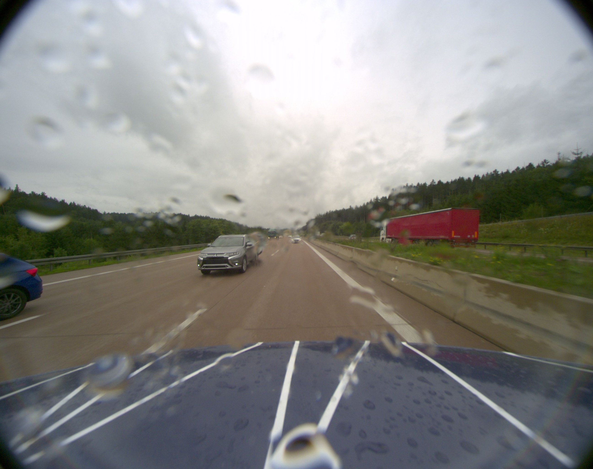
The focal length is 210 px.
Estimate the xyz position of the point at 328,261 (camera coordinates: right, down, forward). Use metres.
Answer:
(1.83, 1.43, 12.33)

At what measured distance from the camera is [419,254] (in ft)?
24.5

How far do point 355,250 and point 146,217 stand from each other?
3332 inches

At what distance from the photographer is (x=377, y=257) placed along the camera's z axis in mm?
7509

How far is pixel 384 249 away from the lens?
9.79 m

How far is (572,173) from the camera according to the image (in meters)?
28.3

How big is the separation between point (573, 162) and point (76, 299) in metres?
51.3

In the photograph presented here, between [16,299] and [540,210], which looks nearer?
[16,299]

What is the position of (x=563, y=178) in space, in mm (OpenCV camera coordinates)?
(37719, -8262, 29596)

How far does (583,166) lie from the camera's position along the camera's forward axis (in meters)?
27.2

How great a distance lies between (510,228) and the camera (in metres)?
27.5

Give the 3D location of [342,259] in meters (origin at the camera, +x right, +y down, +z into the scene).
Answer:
(2.58, 1.33, 12.10)

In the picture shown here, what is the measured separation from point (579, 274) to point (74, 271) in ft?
62.6

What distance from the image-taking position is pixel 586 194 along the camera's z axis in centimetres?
2645

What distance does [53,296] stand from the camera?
201 inches

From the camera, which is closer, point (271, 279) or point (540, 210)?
point (271, 279)

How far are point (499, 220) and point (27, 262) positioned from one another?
26.1 m

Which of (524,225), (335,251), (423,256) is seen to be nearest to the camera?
(423,256)

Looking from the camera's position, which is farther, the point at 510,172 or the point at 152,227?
the point at 152,227

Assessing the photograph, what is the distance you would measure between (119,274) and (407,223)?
93.2 feet

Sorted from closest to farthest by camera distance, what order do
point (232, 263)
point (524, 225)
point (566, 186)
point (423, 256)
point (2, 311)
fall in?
1. point (2, 311)
2. point (423, 256)
3. point (232, 263)
4. point (524, 225)
5. point (566, 186)

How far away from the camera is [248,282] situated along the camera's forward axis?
25.0 ft

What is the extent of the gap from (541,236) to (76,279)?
3877 cm
